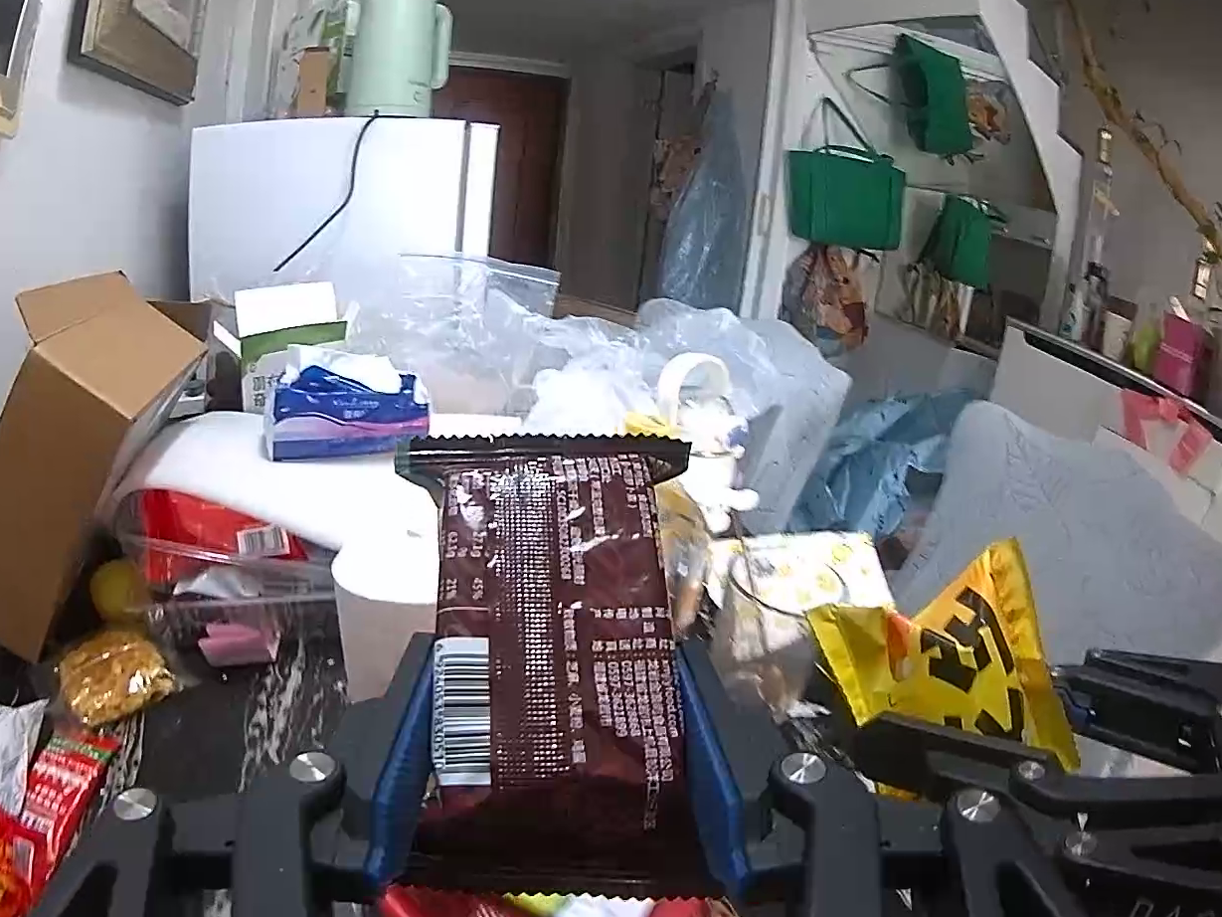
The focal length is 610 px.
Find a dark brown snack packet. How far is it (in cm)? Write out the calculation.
Position in the image: (556, 699)
Endpoints: (434, 654), (672, 651)
Apparent span = √((672 − 434)² + (654 − 651)²) = 238 px
Real span ≈ 4.3 cm
Depth = focal length × real span / apparent span = 610 × 4.3 / 238 = 11.0 cm
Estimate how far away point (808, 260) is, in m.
1.861
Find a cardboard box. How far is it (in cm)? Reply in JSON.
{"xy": [103, 371], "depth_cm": 31.3}
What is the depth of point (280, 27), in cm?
105.7
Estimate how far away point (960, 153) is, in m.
1.672
